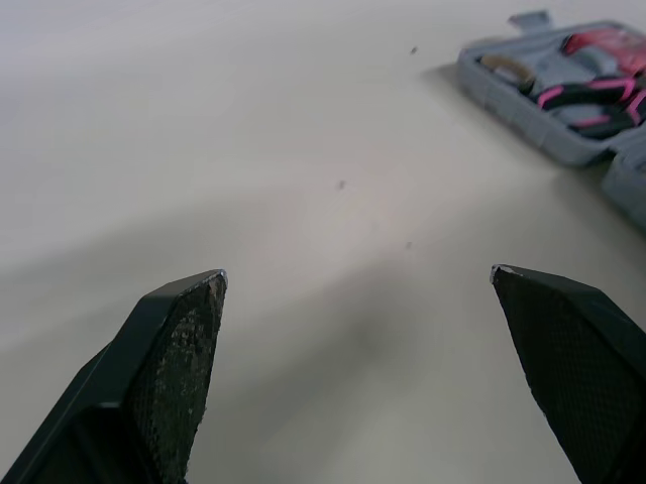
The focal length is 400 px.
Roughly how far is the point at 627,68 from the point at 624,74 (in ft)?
0.047

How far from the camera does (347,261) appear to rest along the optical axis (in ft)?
0.541

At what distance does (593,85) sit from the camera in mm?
267

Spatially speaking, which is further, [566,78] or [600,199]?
[566,78]

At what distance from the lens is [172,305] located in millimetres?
70

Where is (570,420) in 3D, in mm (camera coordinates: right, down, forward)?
(45, 32, 73)

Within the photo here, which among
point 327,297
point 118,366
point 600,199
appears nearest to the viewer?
point 118,366

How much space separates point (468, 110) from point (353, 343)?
18.4 cm

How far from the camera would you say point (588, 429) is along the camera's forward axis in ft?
0.223

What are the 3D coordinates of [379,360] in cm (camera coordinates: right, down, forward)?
(1.8, 3.9, 13.5)

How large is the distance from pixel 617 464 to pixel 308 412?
78mm

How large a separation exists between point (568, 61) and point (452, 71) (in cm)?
9.9

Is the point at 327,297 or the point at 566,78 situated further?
the point at 566,78

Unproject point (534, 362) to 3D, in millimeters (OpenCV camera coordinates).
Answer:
(45, 25, 85)

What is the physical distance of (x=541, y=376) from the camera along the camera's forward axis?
0.270 feet

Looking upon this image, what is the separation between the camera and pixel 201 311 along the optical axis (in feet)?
0.275

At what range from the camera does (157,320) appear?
0.066 metres

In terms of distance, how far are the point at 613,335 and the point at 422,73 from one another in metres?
0.252

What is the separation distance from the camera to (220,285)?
0.329ft

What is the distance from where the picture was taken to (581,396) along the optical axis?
6.9 cm

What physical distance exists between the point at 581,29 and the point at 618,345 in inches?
14.42

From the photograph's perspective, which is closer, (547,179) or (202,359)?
(202,359)

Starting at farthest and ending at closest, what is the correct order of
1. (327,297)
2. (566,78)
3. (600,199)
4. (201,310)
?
1. (566,78)
2. (600,199)
3. (327,297)
4. (201,310)
